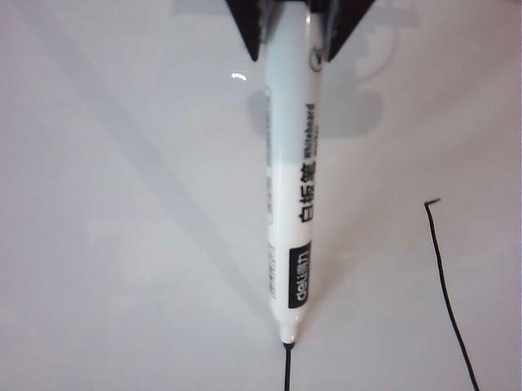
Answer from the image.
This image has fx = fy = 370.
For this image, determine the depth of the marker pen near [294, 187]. 112 millimeters
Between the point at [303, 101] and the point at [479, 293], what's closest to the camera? the point at [303, 101]
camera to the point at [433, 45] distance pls 308 millimeters
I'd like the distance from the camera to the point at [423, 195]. 217 millimeters
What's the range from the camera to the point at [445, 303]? 183 millimeters
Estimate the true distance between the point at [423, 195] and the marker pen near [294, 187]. 135 millimeters
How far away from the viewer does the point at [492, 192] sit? 230 millimeters
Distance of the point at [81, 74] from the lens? 213 millimeters
